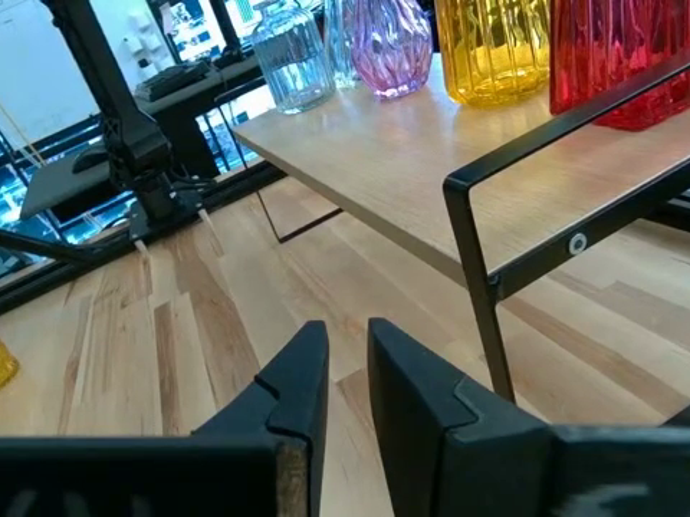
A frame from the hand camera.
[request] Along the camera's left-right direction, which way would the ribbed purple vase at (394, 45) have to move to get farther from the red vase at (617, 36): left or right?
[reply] left
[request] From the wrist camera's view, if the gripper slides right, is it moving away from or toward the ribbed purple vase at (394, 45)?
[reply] toward
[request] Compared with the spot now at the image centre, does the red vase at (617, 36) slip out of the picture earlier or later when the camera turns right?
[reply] later
